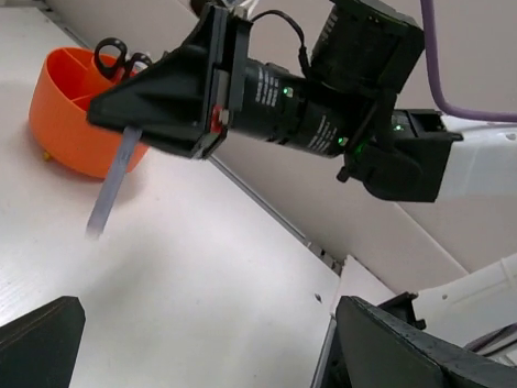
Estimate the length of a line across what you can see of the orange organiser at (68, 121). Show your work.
True size ≈ 12.0 cm
Edges: (62, 164), (93, 63)
Size in the image = sqrt((93 - 62)^2 + (164 - 63)^2) = 106 px
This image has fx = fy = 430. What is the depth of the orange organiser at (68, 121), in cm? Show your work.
Distance from the camera = focal length * true size / size in the image = 430 * 12.0 / 106 = 48.7 cm
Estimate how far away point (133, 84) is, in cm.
29.8
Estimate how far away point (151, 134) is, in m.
0.314
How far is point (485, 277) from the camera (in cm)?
44.4
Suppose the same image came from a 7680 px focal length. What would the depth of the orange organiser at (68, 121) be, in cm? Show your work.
Distance from the camera = focal length * true size / size in the image = 7680 * 12.0 / 106 = 869.4 cm
